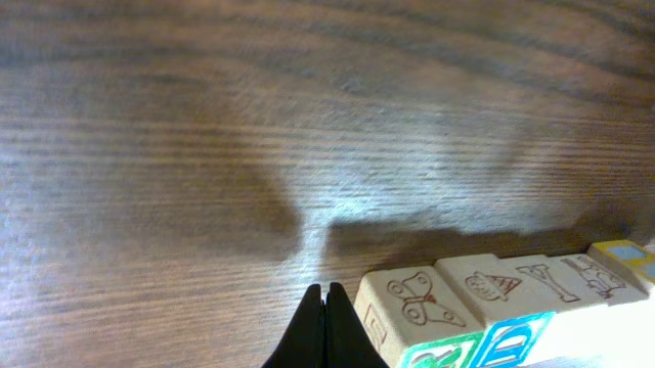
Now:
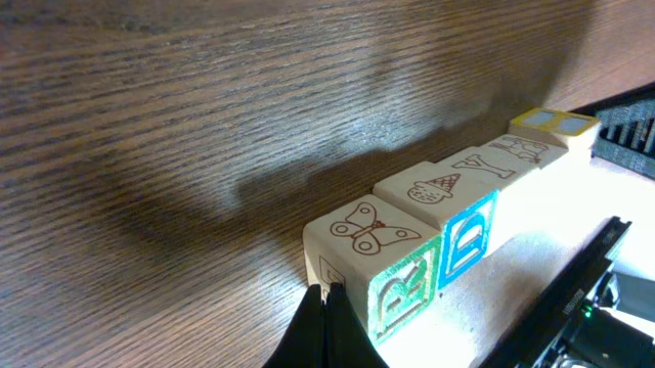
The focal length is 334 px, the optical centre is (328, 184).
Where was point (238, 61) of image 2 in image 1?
[402, 130]
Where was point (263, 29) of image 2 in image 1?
[430, 112]
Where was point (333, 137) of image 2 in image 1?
[440, 206]
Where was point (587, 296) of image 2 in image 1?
out of view
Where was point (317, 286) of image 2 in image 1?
on the gripper
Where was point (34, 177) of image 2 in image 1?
[243, 165]
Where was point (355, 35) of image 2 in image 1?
[495, 134]
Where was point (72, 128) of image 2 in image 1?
[280, 142]
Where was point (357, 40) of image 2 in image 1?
[495, 138]
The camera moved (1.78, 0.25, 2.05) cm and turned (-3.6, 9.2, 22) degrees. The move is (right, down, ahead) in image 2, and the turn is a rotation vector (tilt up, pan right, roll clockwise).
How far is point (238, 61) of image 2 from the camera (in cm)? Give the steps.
Same point in image 1: (402, 130)
Lens distortion: small
Corrected for the turn = (402, 130) rotated by (3.6, -9.2, -22) degrees = (320, 96)
Shift in x = 320 - 238 = 82 px
Pixels from centre = 320 - 328 = -8 px
Depth = (focal length * move right - pixels from centre * move ahead) / shift = (334 * 1.78 - (-8) * 2.05) / 82 = (594.52 - (-16.4)) / 82 = 610.92 / 82 = 7.5 cm
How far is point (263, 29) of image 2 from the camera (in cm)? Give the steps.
Same point in image 1: (430, 112)
Lens distortion: small
Corrected for the turn = (430, 112) rotated by (3.6, -9.2, -22) degrees = (339, 70)
Shift in x = 339 - 263 = 76 px
Pixels from centre = 339 - 328 = 11 px
Depth = (focal length * move right - pixels from centre * move ahead) / shift = (334 * 1.78 - 11 * 2.05) / 76 = (594.52 - 22.55) / 76 = 571.97 / 76 = 7.5 cm
